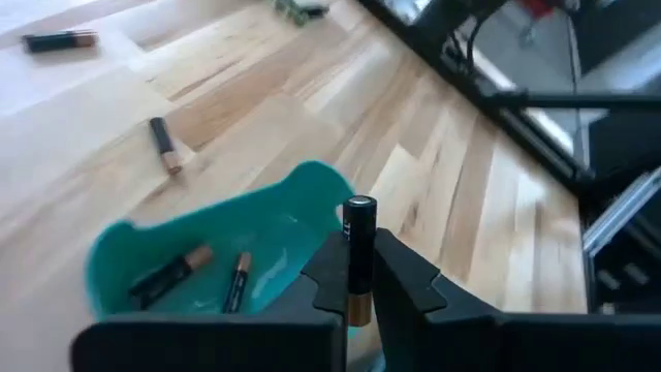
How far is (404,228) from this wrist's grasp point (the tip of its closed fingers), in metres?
0.223

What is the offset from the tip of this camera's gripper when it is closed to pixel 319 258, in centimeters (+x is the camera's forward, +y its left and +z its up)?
(-2.7, 1.3, 0.2)

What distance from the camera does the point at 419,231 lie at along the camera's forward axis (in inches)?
13.05

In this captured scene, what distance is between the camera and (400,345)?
7.0 centimetres

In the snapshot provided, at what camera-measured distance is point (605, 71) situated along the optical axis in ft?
11.437

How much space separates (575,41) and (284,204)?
470.6 centimetres

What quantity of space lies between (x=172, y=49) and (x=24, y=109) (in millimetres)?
120

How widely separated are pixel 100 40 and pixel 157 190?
0.135 metres

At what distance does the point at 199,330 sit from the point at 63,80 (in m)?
0.275

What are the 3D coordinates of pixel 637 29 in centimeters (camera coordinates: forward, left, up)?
(326.2, -299.6, 156.9)

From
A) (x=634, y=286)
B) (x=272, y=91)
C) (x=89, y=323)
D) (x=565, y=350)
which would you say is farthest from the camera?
(x=634, y=286)

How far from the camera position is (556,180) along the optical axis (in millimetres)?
542

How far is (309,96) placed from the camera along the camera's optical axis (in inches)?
13.60

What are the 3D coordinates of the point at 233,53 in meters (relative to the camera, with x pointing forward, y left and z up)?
(0.321, 0.095, 0.131)

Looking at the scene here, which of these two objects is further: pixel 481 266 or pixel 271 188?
pixel 481 266

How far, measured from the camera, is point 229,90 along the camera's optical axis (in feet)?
0.977

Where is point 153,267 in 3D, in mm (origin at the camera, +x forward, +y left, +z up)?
(195, 105, -46)

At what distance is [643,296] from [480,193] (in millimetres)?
440

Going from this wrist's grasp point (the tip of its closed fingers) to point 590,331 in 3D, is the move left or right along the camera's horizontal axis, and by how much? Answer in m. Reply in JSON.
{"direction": "right", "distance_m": 0.017}

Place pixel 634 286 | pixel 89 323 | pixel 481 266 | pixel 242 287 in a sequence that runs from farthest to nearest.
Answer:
pixel 634 286 > pixel 481 266 > pixel 242 287 > pixel 89 323

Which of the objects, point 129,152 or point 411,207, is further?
point 411,207

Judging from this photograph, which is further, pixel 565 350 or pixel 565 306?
pixel 565 306

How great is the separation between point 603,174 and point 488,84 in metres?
0.226

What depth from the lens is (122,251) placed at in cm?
16.3

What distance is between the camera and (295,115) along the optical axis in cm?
32.3

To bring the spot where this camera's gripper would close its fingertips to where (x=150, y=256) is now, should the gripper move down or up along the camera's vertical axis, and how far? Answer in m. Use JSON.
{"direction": "down", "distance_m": 0.019}

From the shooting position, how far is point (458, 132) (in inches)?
18.10
